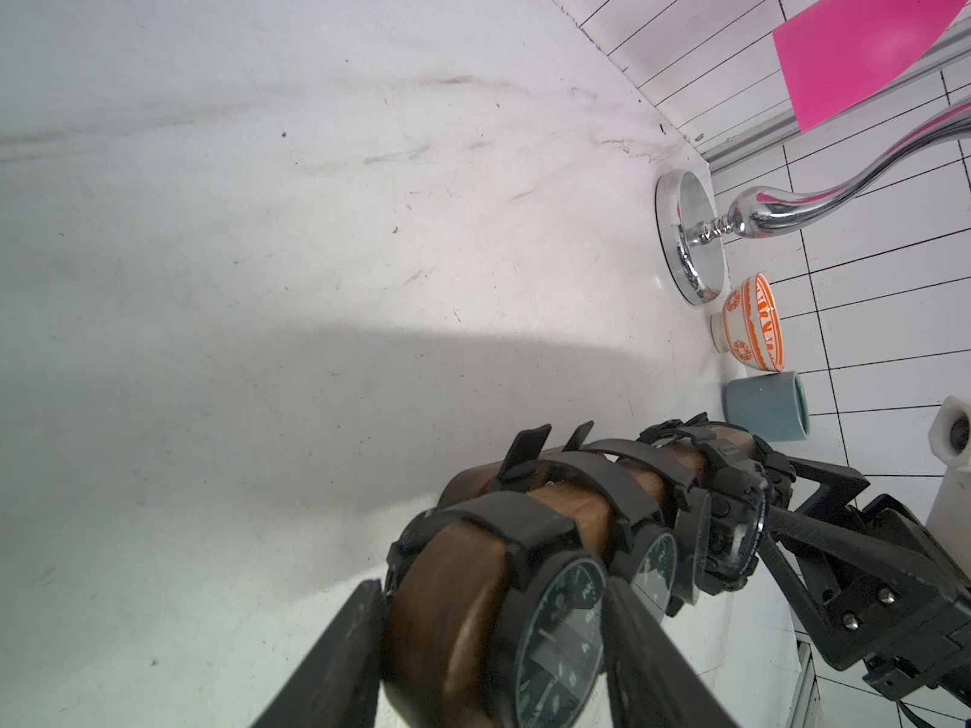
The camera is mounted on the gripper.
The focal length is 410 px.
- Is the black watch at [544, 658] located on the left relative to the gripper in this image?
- Nope.
